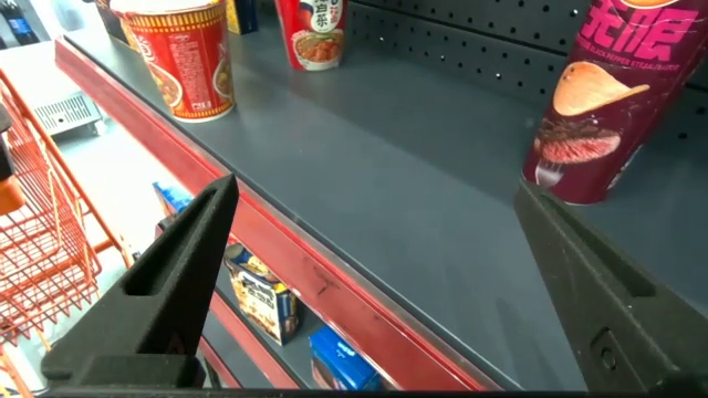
From this vantage point, how far off is the grey shelf board at (x=387, y=178)?
The range from the camera to the grey shelf board at (x=387, y=178) is 0.298 m.
If I'm looking through this camera, how far away is point (x=420, y=132)?
The range from the camera to point (x=420, y=132) is 0.345 m.
Measure the straight-line distance from the grey shelf board at (x=387, y=178) to point (x=215, y=191).
The actual distance between the grey shelf board at (x=387, y=178) and point (x=215, y=191) is close to 0.201 m.
Which is the more faraway one, point (x=318, y=190) or point (x=372, y=102)?
Between point (x=318, y=190) and point (x=372, y=102), the one lying at greater depth is point (x=372, y=102).
Give the depth of point (x=153, y=254) relative to the camera.
The camera depth at point (x=153, y=254) is 0.086 m.
depth from camera for point (x=527, y=211)
Point (x=527, y=211) has a depth from the camera of 0.115 m.
